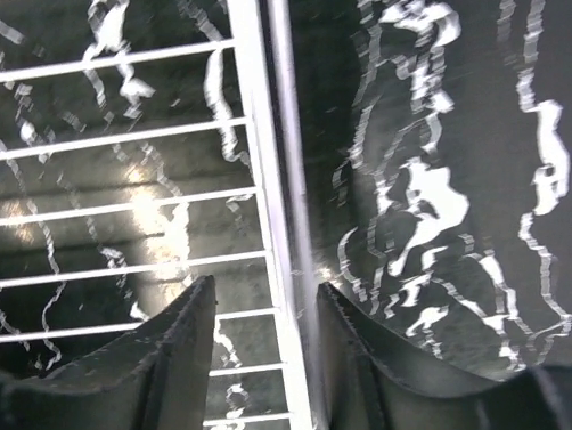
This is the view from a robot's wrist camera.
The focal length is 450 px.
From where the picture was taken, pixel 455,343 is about 0.239 m away.
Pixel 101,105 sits 0.202 m from the camera.
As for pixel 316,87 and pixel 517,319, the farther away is pixel 517,319.
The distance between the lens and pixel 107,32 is 0.193 m.
